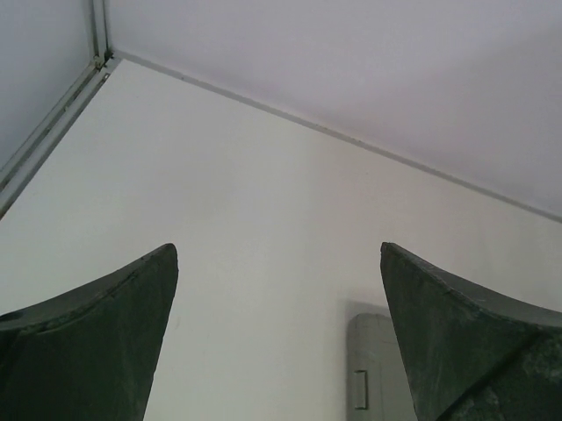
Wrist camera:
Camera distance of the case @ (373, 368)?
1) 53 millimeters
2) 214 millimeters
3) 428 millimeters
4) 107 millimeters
3
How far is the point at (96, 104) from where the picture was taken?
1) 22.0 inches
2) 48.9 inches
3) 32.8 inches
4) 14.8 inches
1
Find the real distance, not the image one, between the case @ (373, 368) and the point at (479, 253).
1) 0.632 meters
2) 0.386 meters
2
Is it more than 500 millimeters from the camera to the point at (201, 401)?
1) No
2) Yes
1
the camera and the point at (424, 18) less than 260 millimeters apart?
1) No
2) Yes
1
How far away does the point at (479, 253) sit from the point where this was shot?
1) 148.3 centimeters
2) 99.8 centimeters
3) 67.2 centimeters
3
